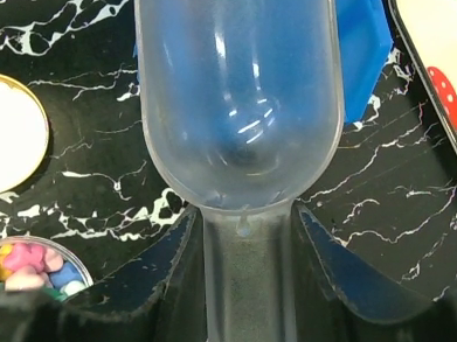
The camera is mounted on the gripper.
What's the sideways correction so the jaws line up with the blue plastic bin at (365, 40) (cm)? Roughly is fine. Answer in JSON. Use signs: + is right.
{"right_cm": 8}
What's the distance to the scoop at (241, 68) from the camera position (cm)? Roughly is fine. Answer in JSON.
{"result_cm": 13}
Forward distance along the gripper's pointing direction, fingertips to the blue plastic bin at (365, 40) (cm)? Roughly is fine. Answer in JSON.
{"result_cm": 18}
